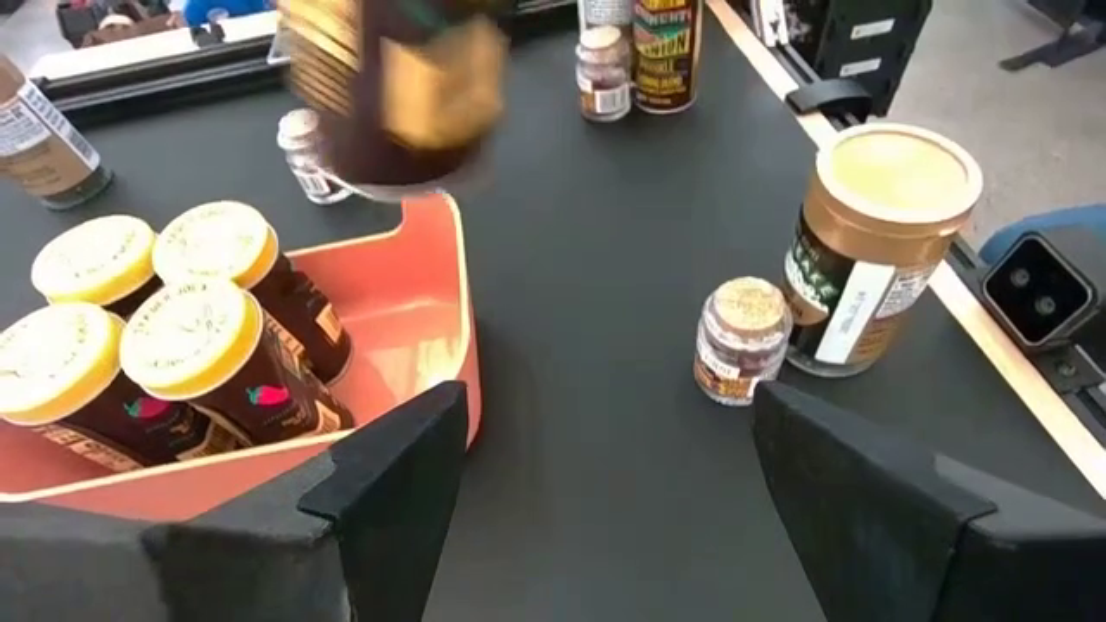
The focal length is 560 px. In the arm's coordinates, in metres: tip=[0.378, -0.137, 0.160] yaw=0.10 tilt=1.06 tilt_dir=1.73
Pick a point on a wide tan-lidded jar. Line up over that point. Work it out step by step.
Wide tan-lidded jar: pixel (896, 184)
Where the gripper would land: (622, 616)
Error right in the picture ≈ 0.113 m
Error up in the picture ≈ 0.119 m
Picture right, in the arm's axes = (cos(yaw), sin(yaw)) = (cos(0.10), sin(0.10)) = (0.995, 0.100)
Picture up, in the arm's axes = (-sin(yaw), cos(yaw)) = (-0.100, 0.995)
Move = error right × picture right + error up × picture up = 0.113 × (0.995, 0.100) + 0.119 × (-0.100, 0.995) = (0.101, 0.130) m
Target = tip + move = (0.378, -0.137) + (0.101, 0.130) = (0.479, -0.007) m
Distance to move = √(0.101² + 0.130²) = 0.165 m
Lined up before moving (within 0.02 m)? 0.165 ≥ 0.02, so no
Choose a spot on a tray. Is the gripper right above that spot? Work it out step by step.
Tray: pixel (389, 275)
Where the gripper would land: (622, 616)
Error right in the picture ≈ -0.126 m
Error up in the picture ≈ 0.183 m
Picture right, in the arm's axes = (cos(yaw), sin(yaw)) = (cos(0.10), sin(0.10)) = (0.995, 0.100)
Picture up, in the arm's axes = (-sin(yaw), cos(yaw)) = (-0.100, 0.995)
Move = error right × picture right + error up × picture up = -0.126 × (0.995, 0.100) + 0.183 × (-0.100, 0.995) = (-0.144, 0.169) m
Target = tip + move = (0.378, -0.137) + (-0.144, 0.169) = (0.234, 0.032) m
Distance to move = √((-0.144)² + 0.169²) = 0.222 m
Lined up (within 0.02 m)? 0.222 ≥ 0.02, so no
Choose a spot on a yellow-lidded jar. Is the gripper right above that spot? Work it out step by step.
Yellow-lidded jar: pixel (94, 265)
Where the gripper would land: (622, 616)
Error right in the picture ≈ -0.213 m
Error up in the picture ≈ 0.113 m
Picture right, in the arm's axes = (cos(yaw), sin(yaw)) = (cos(0.10), sin(0.10)) = (0.995, 0.100)
Picture up, in the arm's axes = (-sin(yaw), cos(yaw)) = (-0.100, 0.995)
Move = error right × picture right + error up × picture up = -0.213 × (0.995, 0.100) + 0.113 × (-0.100, 0.995) = (-0.223, 0.091) m
Target = tip + move = (0.378, -0.137) + (-0.223, 0.091) = (0.155, -0.046) m
Distance to move = √((-0.223)² + 0.091²) = 0.241 m
Lined up (within 0.02 m)? 0.241 ≥ 0.02, so no
